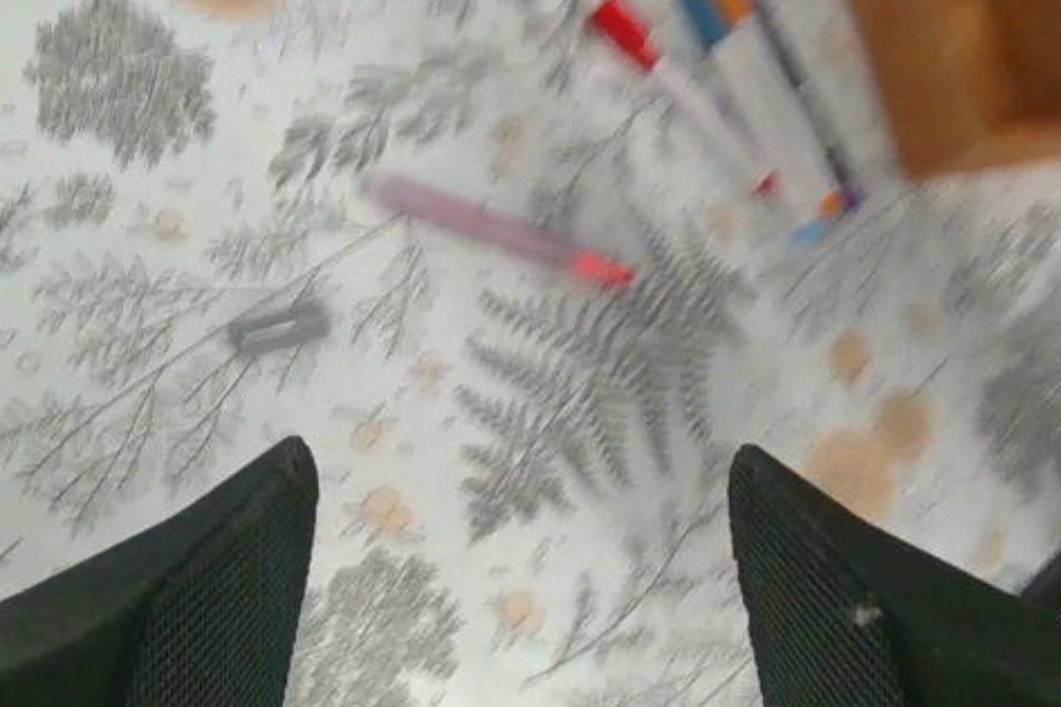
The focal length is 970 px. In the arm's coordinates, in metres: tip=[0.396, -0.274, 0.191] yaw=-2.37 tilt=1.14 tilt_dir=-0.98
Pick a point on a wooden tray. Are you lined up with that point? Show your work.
Wooden tray: pixel (1041, 46)
Going straight down, the gripper lands at: (330, 511)
Offset right in the image ≈ 0.326 m
Offset up in the image ≈ 0.229 m
Image right, in the arm's axes = (cos(yaw), sin(yaw)) = (cos(-2.37), sin(-2.37)) = (-0.717, -0.697)
Image up, in the arm's axes = (-sin(yaw), cos(yaw)) = (0.697, -0.717)
Move = offset right × image right + offset up × image up = 0.326 × (-0.717, -0.697) + 0.229 × (0.697, -0.717) = (-0.074, -0.391) m
Goal = tip + move = (0.396, -0.274) + (-0.074, -0.391) = (0.322, -0.665) m
Length of the move = √((-0.074)² + (-0.391)²) = 0.398 m
Lined up (within 0.02 m)? 0.398 ≥ 0.02, so no
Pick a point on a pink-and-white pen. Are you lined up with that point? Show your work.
Pink-and-white pen: pixel (617, 23)
Going straight down, the gripper lands at: (330, 511)
Offset right in the image ≈ 0.103 m
Offset up in the image ≈ 0.197 m
Image right, in the arm's axes = (cos(yaw), sin(yaw)) = (cos(-2.37), sin(-2.37)) = (-0.717, -0.697)
Image up, in the arm's axes = (-sin(yaw), cos(yaw)) = (0.697, -0.717)
Move = offset right × image right + offset up × image up = 0.103 × (-0.717, -0.697) + 0.197 × (0.697, -0.717) = (0.063, -0.213) m
Goal = tip + move = (0.396, -0.274) + (0.063, -0.213) = (0.459, -0.487) m
Length of the move = √(0.063² + (-0.213)²) = 0.222 m
Lined up (within 0.02 m)? 0.222 ≥ 0.02, so no
